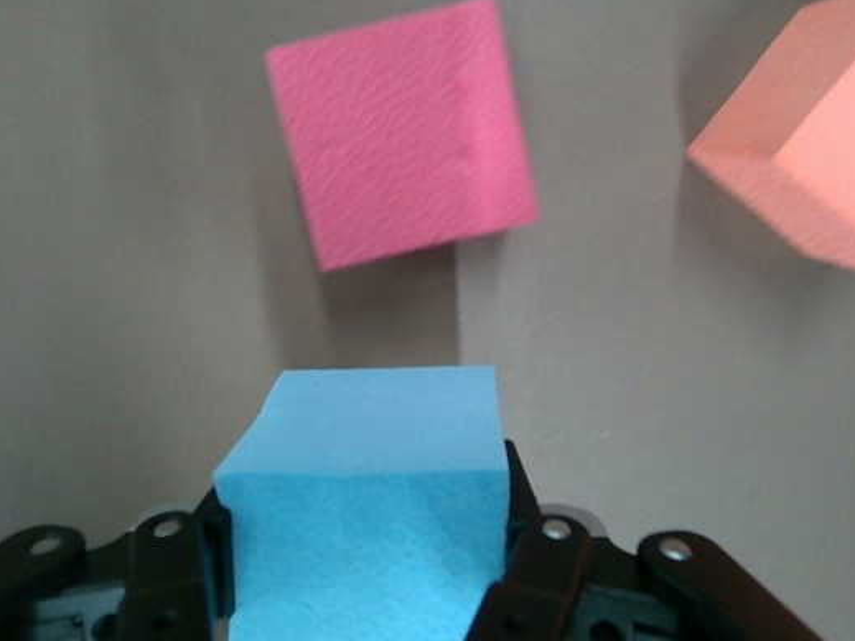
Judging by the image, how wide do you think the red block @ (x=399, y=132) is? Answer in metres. 0.060 metres
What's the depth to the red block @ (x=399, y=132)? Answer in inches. 6.5 inches
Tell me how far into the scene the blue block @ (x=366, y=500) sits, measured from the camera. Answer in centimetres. 11.9 centimetres
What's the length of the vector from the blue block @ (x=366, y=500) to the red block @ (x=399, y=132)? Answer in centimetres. 9.0 centimetres
